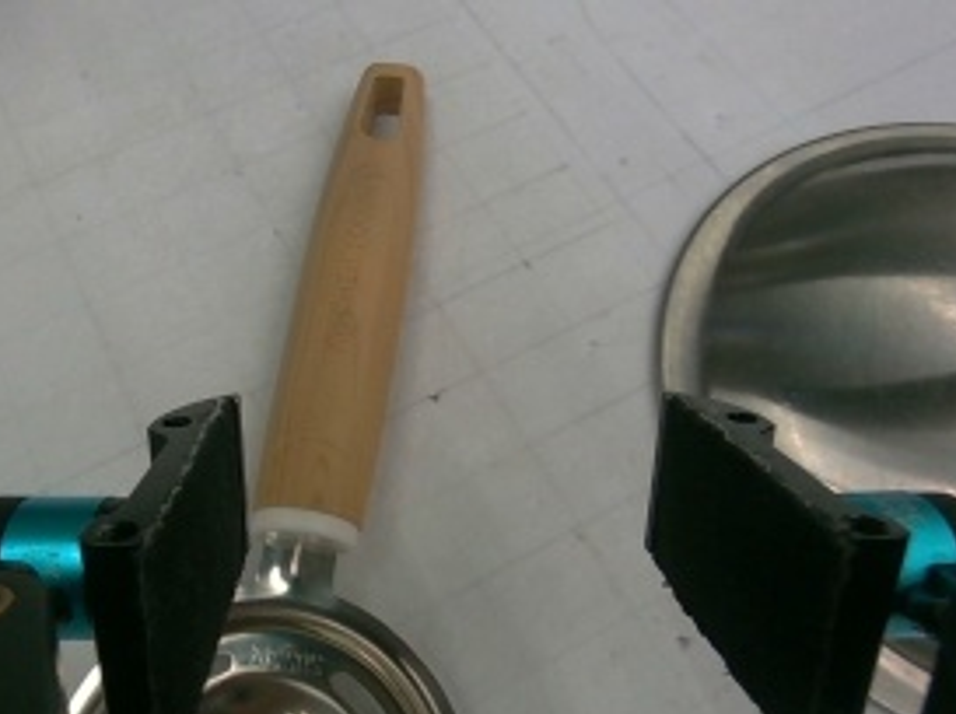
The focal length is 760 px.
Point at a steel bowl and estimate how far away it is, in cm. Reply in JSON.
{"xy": [884, 292], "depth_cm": 16.6}
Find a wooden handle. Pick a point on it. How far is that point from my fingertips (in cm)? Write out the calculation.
Where the fingertips would meet: at (430, 463), depth: about 11.2 cm
Wooden handle: at (351, 299), depth: about 15.6 cm
Forward = object depth - fingertip depth = 15.6 - 11.2 = 4.4 cm
Right of the fingertips: about -1.3 cm
Down from the fingertips: about -3.1 cm
Total distance = sqrt(forward^2 + right^2 + down^2) = sqrt(4.4^2 + (-1.3)^2 + (-3.1)^2) = 5.5 cm
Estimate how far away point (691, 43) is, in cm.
20.4
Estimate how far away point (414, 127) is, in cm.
18.1
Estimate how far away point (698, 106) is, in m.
0.195
